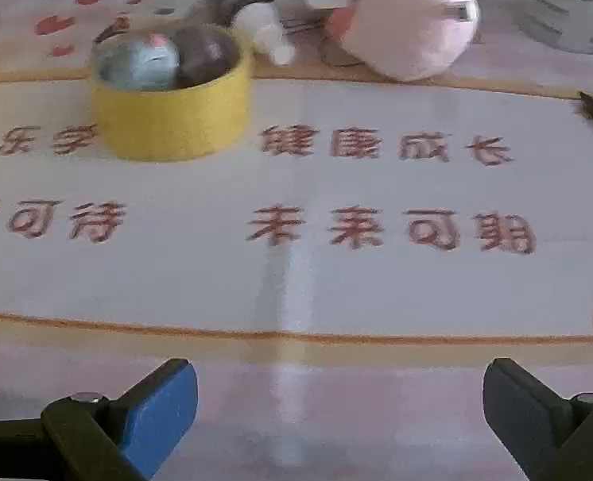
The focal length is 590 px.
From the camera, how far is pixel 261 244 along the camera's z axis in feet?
0.865

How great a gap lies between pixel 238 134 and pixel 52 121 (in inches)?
4.55

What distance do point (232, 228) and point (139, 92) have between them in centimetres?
8.1

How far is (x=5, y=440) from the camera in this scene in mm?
81

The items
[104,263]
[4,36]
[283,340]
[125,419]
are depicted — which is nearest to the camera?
[125,419]

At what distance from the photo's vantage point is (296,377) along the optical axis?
22.0 centimetres

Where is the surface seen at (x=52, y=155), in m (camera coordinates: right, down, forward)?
(-0.135, -0.046, 0.307)

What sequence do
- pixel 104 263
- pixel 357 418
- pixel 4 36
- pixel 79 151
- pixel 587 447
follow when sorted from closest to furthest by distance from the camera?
pixel 587 447, pixel 357 418, pixel 104 263, pixel 79 151, pixel 4 36

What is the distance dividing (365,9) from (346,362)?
0.214m

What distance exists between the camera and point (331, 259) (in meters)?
0.258

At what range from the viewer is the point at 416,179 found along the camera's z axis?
0.963 ft

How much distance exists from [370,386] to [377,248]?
7.0cm

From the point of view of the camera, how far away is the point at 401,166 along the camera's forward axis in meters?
0.301

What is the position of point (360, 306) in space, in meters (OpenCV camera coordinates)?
(0.026, 0.027, 0.242)

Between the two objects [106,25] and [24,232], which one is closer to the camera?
[24,232]

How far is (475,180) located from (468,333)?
9.5cm

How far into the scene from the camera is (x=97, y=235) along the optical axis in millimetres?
267

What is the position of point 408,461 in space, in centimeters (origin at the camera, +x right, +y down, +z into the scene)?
(3.9, 7.8, 19.7)

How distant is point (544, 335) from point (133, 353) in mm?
167

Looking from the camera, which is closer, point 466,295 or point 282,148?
point 466,295

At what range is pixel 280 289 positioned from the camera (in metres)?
0.248

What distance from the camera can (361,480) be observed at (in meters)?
0.192

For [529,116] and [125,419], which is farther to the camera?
[529,116]
